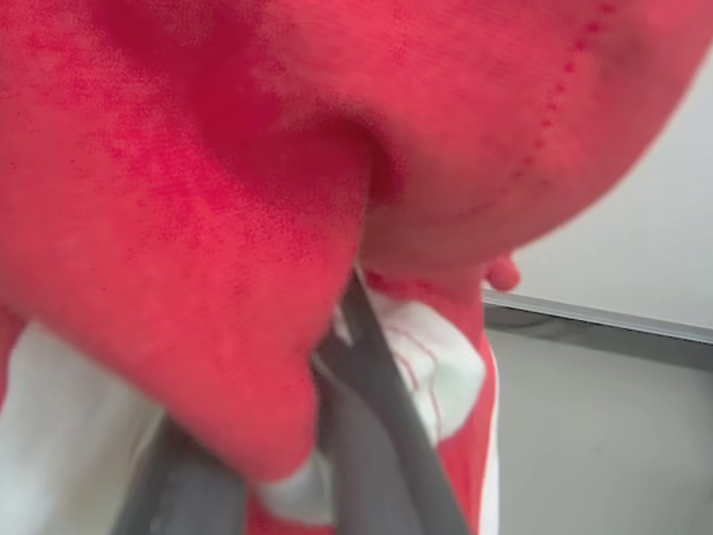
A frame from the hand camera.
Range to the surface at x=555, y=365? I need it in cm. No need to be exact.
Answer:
About 82 cm.
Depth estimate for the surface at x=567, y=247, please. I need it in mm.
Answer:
Close to 727 mm.
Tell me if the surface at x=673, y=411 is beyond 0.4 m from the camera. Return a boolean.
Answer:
True
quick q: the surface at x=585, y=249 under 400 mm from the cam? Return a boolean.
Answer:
False
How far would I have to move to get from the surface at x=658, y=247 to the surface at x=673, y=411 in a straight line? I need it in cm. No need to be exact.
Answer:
My estimate is 19 cm.
